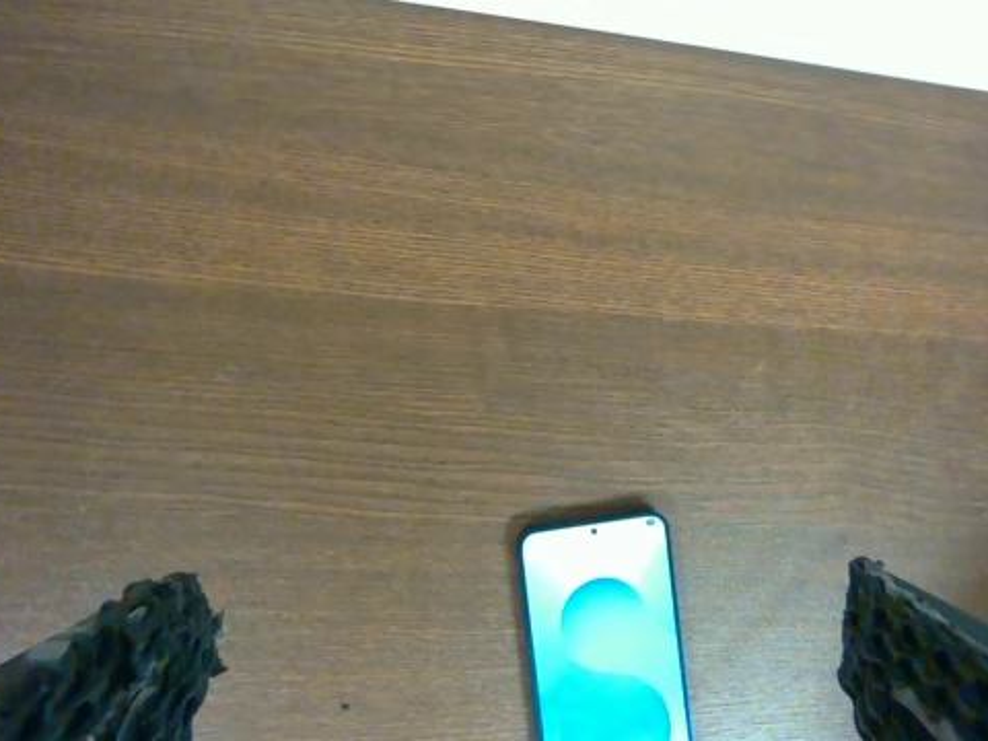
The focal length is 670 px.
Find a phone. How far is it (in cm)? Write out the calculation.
Position in the image: (597, 565)
Edges: (530, 640), (677, 625)
Size in the image = √((677 - 530)² + (640 - 625)²) = 148 px
Actual size ≈ 7.4 cm
Distance from the camera = focal length × actual size / size in the image = 670 × 7.4 / 148 = 33.5 cm
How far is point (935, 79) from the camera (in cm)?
38.4
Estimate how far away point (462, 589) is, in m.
0.322
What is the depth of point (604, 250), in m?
0.345
